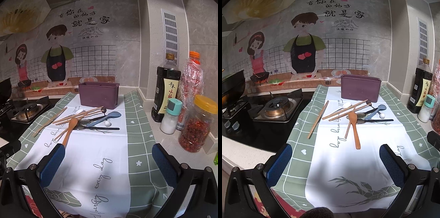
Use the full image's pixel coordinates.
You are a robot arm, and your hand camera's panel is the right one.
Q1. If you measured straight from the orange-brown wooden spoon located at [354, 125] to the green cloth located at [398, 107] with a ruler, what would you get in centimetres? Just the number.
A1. 27.2

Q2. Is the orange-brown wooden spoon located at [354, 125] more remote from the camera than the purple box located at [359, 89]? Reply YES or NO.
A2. NO

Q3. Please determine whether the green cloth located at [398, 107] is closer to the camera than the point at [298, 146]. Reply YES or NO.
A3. NO

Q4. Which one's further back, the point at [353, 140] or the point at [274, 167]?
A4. point at [353, 140]

